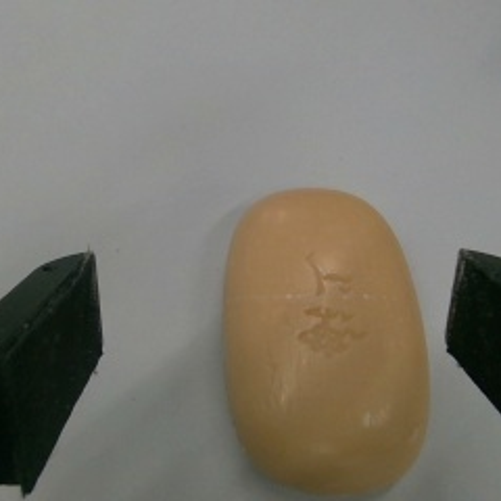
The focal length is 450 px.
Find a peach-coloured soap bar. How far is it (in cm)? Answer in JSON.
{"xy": [326, 337], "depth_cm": 12.4}
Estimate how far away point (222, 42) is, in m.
0.212
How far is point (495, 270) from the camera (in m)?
0.085
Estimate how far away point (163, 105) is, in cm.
19.4
